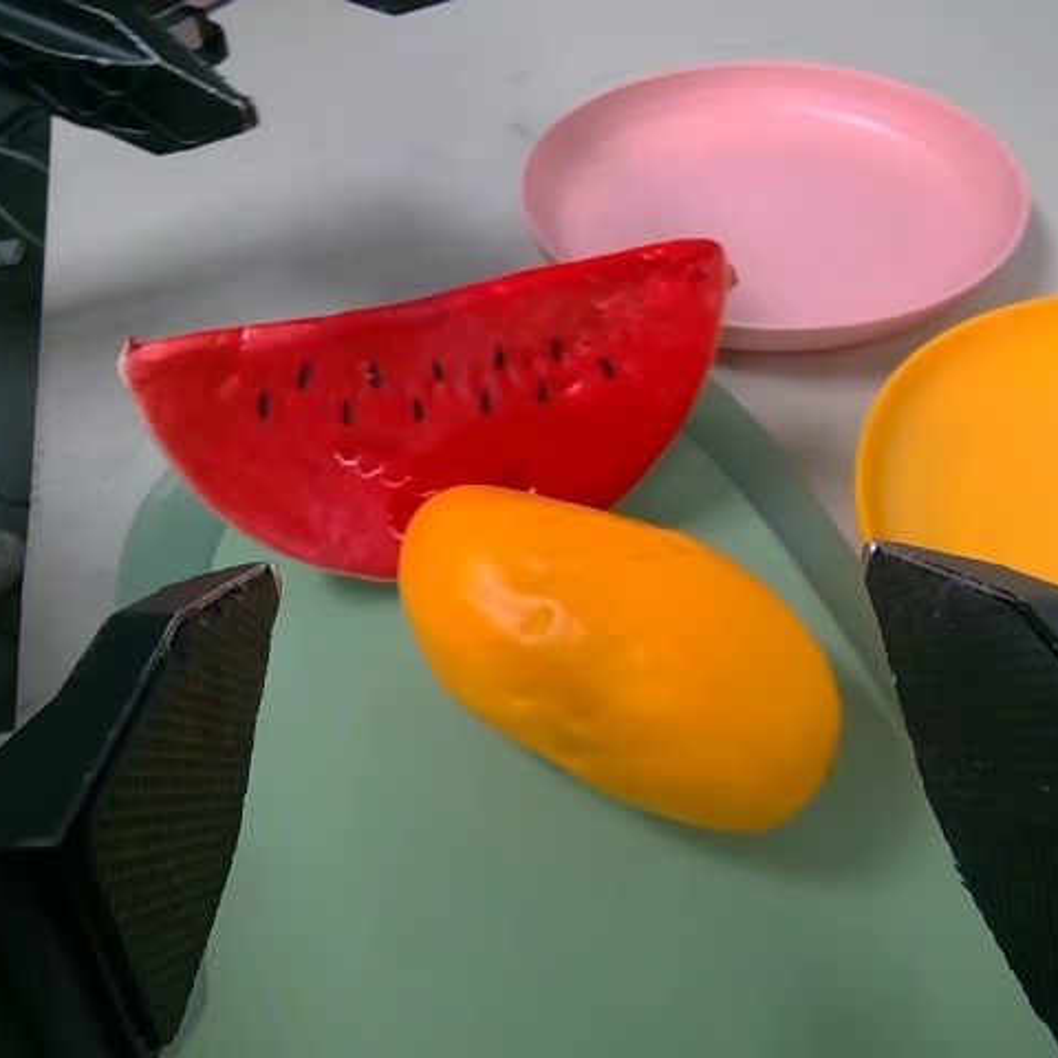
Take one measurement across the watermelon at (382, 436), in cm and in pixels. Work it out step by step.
Actual size ≈ 14.2 cm
Edge pixels: (183, 473), (703, 378)
Size in pixels = √((703 − 183)² + (473 − 378)²) = 529 px
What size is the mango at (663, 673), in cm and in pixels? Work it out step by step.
Actual size ≈ 10.7 cm
Edge pixels: (403, 535), (832, 762)
Size in pixels = √((832 − 403)² + (762 − 535)²) = 485 px
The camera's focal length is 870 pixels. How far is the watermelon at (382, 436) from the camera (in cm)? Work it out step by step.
Distance = focal length × actual size ÷ size in pixels = 870 × 14.2 ÷ 529 = 23.4 cm
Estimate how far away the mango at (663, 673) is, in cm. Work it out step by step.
Distance = focal length × actual size ÷ size in pixels = 870 × 10.7 ÷ 485 = 19.2 cm
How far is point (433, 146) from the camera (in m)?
0.424
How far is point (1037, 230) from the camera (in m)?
0.340
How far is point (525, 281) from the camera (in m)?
0.226
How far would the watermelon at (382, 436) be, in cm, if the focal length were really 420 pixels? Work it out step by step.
Distance = focal length × actual size ÷ size in pixels = 420 × 14.2 ÷ 529 = 11.3 cm
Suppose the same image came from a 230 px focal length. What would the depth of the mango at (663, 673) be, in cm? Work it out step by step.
Distance = focal length × actual size ÷ size in pixels = 230 × 10.7 ÷ 485 = 5.1 cm
